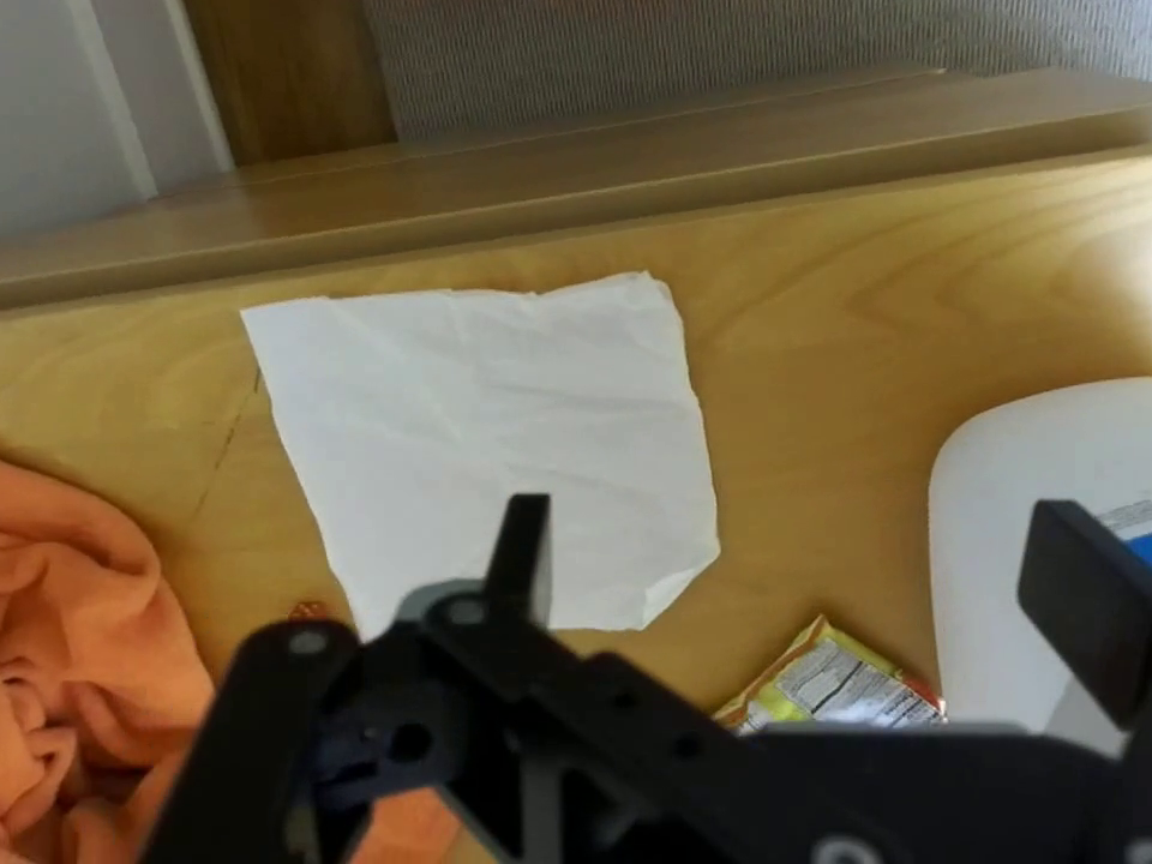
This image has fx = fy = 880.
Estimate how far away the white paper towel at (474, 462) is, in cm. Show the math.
Physical size: about 20.8 cm
Endpoints: (298, 476), (705, 445)
Size in the image = sqrt((705 - 298)^2 + (476 - 445)^2) = 408 px
Depth = focal length * physical size / size in the image = 880 * 20.8 / 408 = 44.9 cm
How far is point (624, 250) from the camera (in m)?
0.394
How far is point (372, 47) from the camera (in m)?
1.093
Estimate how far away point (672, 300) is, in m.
0.399
